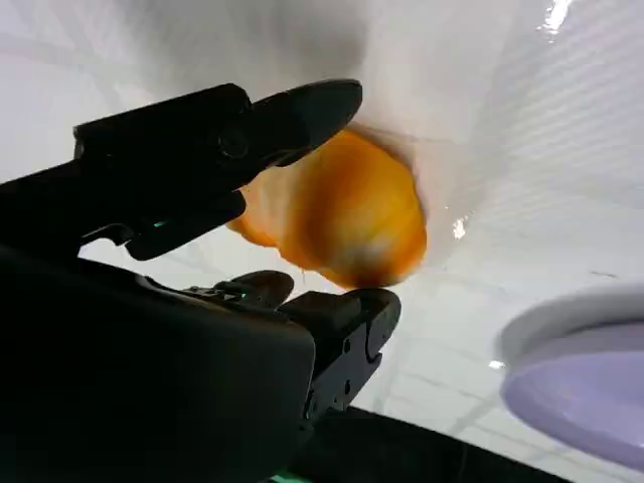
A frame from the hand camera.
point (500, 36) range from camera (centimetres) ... 11.2
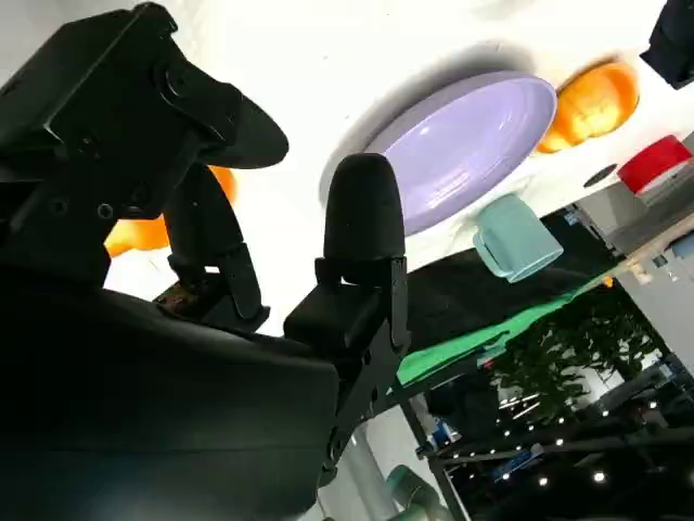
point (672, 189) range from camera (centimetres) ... 174.9
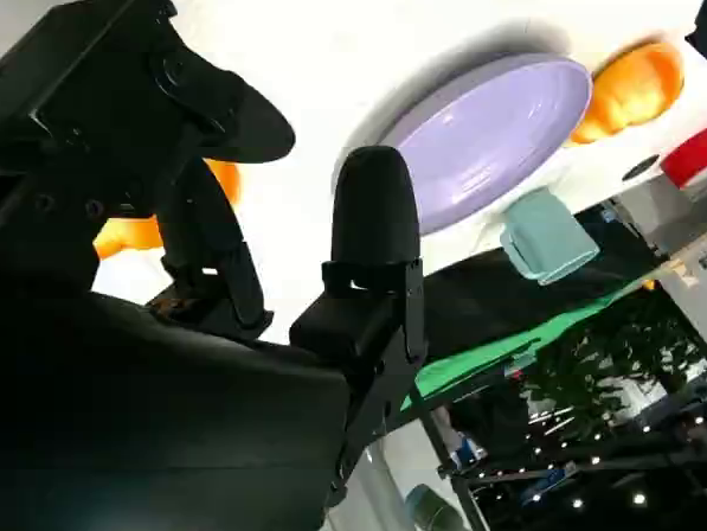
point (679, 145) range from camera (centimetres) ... 65.0
